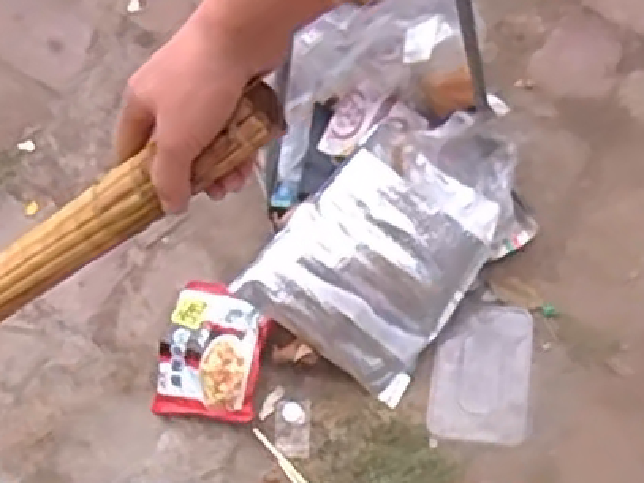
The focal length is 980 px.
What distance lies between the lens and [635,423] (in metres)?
1.059

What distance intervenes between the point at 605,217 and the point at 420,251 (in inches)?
10.16

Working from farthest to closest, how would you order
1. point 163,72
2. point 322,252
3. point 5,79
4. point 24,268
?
point 5,79 > point 322,252 > point 24,268 > point 163,72

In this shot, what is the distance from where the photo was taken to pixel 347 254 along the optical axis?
1.038 meters

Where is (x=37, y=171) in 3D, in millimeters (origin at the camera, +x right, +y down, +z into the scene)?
(-350, -86, 1221)

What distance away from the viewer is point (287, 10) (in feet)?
1.598

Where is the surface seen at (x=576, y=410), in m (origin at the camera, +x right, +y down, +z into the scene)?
(0.279, 0.186, 1.063)

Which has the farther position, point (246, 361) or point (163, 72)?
point (246, 361)

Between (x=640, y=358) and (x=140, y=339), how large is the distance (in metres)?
0.563

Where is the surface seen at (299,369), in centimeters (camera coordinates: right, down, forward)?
(-2.5, 14.5, 110.8)

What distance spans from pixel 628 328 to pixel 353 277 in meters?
0.325

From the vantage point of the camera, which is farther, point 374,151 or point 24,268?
point 374,151

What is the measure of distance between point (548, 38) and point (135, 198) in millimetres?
859

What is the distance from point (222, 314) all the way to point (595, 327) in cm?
42.2

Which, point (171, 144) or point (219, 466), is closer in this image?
point (171, 144)

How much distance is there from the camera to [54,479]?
1.087m

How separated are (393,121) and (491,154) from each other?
0.414ft

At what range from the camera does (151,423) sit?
43.16 inches

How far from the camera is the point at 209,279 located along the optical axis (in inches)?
44.83

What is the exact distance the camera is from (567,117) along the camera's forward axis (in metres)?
1.215

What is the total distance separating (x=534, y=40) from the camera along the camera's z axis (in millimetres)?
1290

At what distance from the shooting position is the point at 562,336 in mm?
1094

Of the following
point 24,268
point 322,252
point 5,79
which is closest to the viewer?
point 24,268
